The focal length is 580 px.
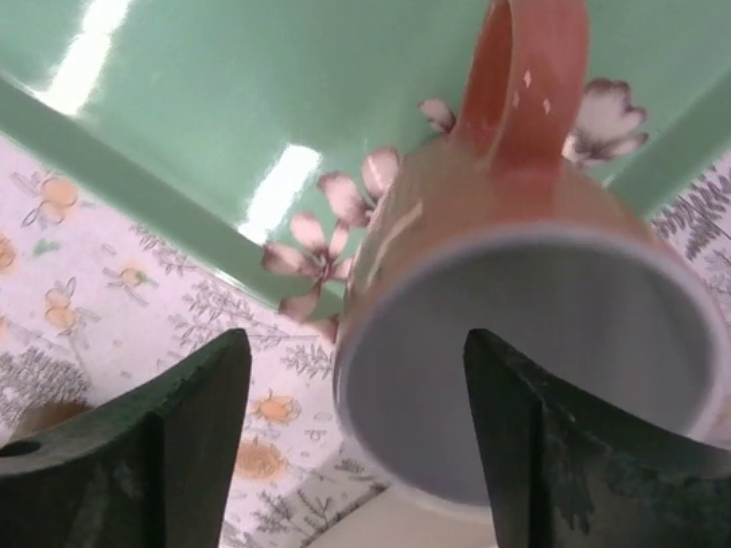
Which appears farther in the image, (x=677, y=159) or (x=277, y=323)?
(x=277, y=323)

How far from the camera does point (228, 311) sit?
0.25 meters

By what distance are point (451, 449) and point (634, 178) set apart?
119 millimetres

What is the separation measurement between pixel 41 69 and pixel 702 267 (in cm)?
25.4

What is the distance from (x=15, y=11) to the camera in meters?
0.18

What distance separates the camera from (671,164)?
19.5 centimetres

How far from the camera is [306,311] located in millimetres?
226

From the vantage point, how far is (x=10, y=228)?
0.23 m

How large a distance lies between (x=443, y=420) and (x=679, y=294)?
0.07 m

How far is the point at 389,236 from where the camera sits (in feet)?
0.42

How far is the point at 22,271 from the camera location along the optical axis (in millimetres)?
241

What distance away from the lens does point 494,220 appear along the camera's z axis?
0.352ft

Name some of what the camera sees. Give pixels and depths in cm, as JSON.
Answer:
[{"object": "green tray", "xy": [322, 59], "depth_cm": 18.9}, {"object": "salmon floral mug", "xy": [509, 206], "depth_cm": 11.1}]

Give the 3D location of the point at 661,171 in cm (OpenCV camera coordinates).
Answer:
(10.0, -3.5, 19.7)

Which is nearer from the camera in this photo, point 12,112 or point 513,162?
point 513,162

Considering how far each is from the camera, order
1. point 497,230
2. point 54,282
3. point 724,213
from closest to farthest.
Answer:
point 497,230 → point 724,213 → point 54,282

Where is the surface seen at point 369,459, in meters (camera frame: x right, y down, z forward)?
(0.001, 0.043, 0.134)

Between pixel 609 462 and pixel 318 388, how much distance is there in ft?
0.69
